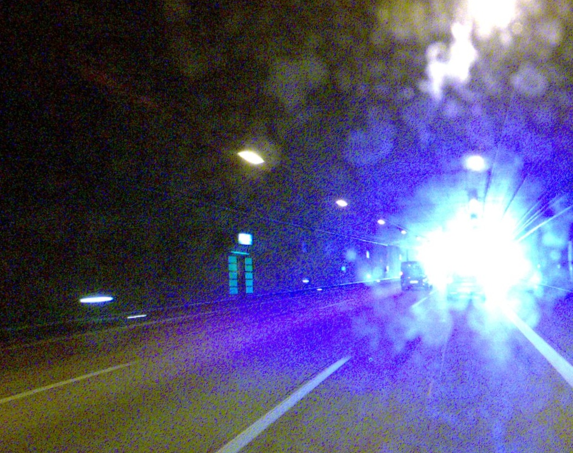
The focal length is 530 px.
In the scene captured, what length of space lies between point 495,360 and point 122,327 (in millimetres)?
11541

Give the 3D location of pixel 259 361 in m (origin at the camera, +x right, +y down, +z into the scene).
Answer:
(-0.37, 2.24, 9.34)

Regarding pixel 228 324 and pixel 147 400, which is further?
pixel 228 324

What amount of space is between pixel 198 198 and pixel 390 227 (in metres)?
22.8

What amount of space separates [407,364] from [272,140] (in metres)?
8.51

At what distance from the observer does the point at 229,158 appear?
1734cm

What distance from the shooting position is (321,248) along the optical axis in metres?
40.4

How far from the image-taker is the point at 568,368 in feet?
22.8

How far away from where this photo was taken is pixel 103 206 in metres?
18.6

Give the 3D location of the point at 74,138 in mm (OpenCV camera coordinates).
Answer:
(-4753, -2041, 15197)

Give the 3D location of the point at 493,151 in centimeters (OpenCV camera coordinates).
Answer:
(650, -241, 1598)

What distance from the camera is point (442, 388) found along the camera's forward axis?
641cm

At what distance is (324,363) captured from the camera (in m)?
8.70

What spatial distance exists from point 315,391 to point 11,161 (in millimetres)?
11458

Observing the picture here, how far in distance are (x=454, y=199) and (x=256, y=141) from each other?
15.2m

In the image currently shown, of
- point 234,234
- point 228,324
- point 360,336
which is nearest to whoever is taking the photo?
point 360,336

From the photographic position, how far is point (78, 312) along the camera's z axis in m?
17.2

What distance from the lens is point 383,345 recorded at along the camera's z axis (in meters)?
10.5

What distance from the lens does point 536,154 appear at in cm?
1627

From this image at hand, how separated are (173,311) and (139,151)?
668cm

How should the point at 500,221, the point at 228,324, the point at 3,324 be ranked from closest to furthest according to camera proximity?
the point at 3,324, the point at 228,324, the point at 500,221

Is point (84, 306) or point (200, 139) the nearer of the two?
point (200, 139)

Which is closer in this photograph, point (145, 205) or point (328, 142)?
point (328, 142)
